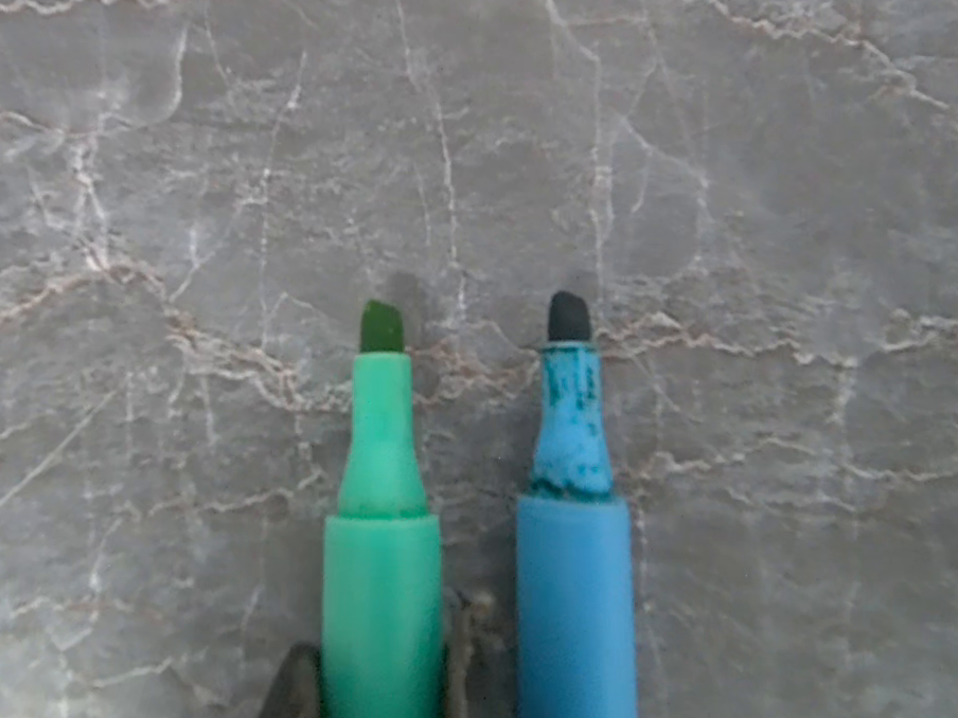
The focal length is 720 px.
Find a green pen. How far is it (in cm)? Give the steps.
Location: (386, 604)
Edge pixels: (323, 619), (442, 619)
Span in the image = 442 − 323 = 119 px
Physical span ≈ 1.4 cm
Depth = focal length × physical span ÷ span in the image = 720 × 1.4 ÷ 119 = 8.5 cm
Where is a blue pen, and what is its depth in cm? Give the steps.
Location: (577, 599)
Edge pixels: (518, 617), (633, 613)
Span in the image = √((633 − 518)² + (617 − 613)²) = 115 px
Physical span ≈ 1.4 cm
Depth = focal length × physical span ÷ span in the image = 720 × 1.4 ÷ 115 = 8.8 cm
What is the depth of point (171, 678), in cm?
9.8
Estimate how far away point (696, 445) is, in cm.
10.7
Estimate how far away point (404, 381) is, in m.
0.095
